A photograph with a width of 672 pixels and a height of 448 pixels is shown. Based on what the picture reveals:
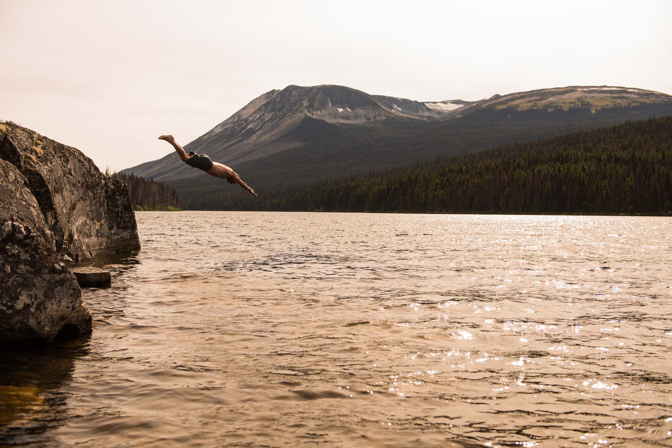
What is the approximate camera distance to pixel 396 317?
36.2 ft

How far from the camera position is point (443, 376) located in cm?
702

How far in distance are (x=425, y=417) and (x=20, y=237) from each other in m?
7.40

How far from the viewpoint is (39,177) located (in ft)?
44.5

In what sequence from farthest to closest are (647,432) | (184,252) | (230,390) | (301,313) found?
(184,252) → (301,313) → (230,390) → (647,432)

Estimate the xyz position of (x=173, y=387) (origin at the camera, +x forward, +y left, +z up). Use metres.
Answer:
(6.39, 2.31, -2.33)

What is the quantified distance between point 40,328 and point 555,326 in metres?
10.6

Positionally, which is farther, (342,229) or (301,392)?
(342,229)

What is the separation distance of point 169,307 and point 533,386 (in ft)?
29.8

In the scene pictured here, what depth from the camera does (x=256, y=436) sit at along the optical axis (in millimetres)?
5035

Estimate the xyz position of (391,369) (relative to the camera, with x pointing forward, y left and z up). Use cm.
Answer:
(729, -90, -237)

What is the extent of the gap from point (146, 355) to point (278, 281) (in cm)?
873

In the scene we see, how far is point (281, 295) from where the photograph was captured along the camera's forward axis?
547 inches

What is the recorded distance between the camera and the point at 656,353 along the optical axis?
8.26 meters

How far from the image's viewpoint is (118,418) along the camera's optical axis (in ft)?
17.9

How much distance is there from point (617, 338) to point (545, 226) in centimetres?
6646

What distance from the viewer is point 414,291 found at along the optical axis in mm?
14672

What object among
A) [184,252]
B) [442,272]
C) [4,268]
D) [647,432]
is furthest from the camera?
[184,252]

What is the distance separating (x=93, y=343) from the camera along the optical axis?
8617mm

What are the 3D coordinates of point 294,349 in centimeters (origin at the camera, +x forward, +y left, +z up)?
(831, 76, -233)

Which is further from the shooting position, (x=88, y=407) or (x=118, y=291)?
(x=118, y=291)

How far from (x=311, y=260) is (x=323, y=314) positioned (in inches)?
476

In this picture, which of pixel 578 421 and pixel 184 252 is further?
pixel 184 252
